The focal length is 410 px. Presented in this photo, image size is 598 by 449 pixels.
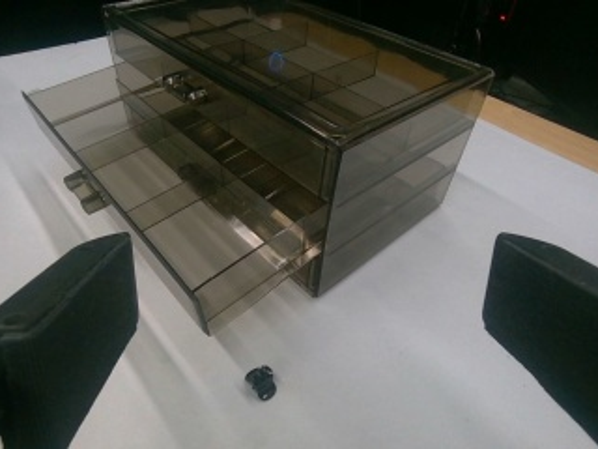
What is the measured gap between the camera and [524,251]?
0.085 meters

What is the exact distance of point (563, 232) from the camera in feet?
0.993

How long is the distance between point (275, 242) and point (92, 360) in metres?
0.122

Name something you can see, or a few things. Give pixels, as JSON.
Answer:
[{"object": "smoky see-through drawer box", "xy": [292, 103]}]

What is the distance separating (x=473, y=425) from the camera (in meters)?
0.199

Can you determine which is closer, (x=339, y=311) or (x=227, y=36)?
(x=339, y=311)

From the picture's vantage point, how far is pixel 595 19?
152.7 centimetres

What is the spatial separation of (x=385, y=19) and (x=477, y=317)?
1727mm

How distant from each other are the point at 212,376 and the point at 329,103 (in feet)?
0.598

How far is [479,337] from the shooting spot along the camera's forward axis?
234 mm

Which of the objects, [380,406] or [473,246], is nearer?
[380,406]

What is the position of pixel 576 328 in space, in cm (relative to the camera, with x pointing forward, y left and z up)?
(7.5, -4.9, -1.8)

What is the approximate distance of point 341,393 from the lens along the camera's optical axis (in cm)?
20.3

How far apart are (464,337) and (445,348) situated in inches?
0.57

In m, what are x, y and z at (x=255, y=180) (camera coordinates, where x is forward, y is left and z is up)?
(0.231, 0.025, 0.025)

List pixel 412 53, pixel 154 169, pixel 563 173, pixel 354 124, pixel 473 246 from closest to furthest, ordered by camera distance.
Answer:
pixel 354 124 < pixel 412 53 < pixel 473 246 < pixel 154 169 < pixel 563 173

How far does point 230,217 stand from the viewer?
0.283m

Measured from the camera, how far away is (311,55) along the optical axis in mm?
318
